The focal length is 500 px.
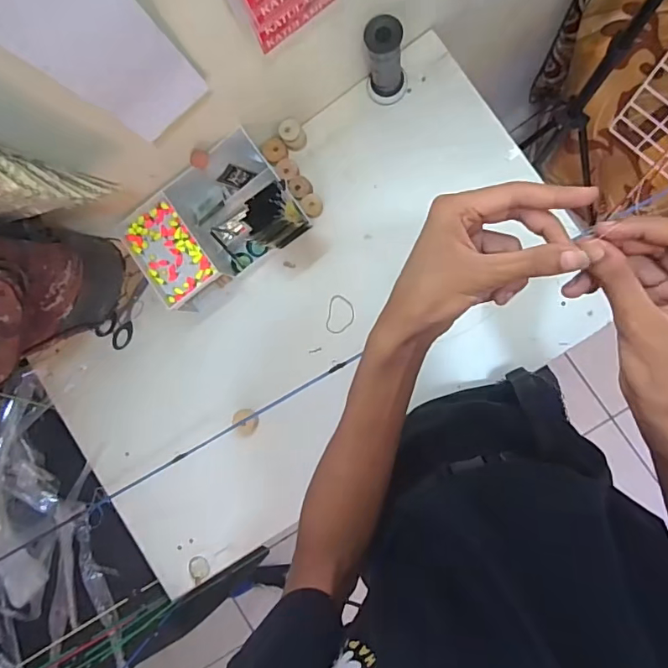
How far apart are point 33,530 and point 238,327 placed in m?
0.442

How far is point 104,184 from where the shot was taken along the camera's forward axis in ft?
1.783

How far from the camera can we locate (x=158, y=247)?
0.697 meters

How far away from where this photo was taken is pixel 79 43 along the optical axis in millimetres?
400

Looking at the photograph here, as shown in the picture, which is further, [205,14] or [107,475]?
[107,475]

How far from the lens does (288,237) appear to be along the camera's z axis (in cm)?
67.4

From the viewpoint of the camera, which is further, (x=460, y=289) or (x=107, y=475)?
(x=107, y=475)

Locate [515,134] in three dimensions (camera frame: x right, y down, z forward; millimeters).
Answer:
(500, -548, 1367)

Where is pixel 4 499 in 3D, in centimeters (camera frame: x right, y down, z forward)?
(-51.5, 25.9, 77.7)

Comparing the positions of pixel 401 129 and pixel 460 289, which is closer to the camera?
pixel 460 289

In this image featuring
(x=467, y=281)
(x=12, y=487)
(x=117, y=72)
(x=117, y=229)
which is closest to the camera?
(x=467, y=281)

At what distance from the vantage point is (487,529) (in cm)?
35.9

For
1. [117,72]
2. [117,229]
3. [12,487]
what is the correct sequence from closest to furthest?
[117,72]
[117,229]
[12,487]

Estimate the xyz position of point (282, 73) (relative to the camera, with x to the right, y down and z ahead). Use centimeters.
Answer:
(-7.7, -39.0, 74.5)

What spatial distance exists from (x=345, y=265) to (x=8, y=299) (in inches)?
17.11

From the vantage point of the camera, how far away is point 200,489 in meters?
0.763

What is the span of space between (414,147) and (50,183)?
0.489 m

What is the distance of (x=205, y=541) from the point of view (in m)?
0.772

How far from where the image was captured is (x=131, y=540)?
2.537 ft

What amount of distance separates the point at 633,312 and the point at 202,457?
2.062ft

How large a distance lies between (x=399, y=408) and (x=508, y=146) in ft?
1.654

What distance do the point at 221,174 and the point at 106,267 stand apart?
19.7 cm

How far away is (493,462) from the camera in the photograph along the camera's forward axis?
468mm
